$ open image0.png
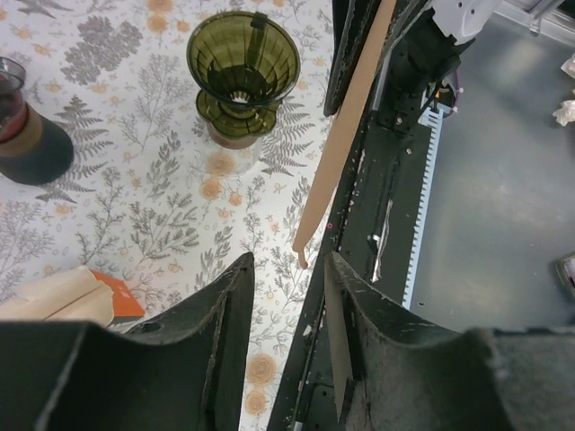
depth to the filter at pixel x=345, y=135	0.138 metres.
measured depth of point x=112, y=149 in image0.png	0.487 metres.
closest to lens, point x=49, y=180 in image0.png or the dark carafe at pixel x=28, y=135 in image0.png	The dark carafe at pixel x=28, y=135 in image0.png.
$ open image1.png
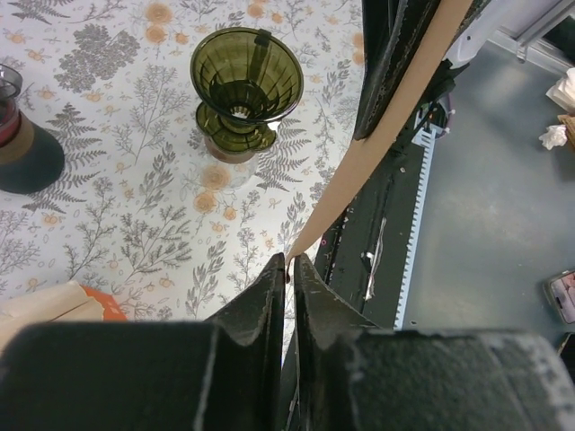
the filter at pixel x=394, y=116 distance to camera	0.124 metres.
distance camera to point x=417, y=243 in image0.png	0.550 metres.
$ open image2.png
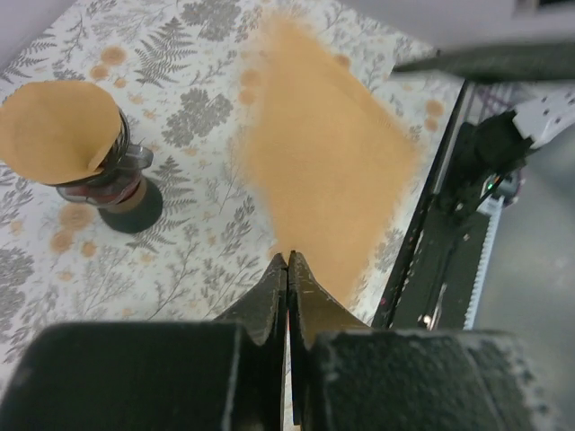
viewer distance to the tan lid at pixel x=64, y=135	0.319 metres.
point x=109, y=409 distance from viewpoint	0.029 metres.
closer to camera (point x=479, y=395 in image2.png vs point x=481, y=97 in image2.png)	Point x=479, y=395 in image2.png.
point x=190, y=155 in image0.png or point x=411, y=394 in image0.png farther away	Point x=190, y=155 in image0.png.
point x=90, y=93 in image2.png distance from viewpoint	0.333 metres.
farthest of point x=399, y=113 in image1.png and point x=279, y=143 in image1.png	Point x=279, y=143 in image1.png.
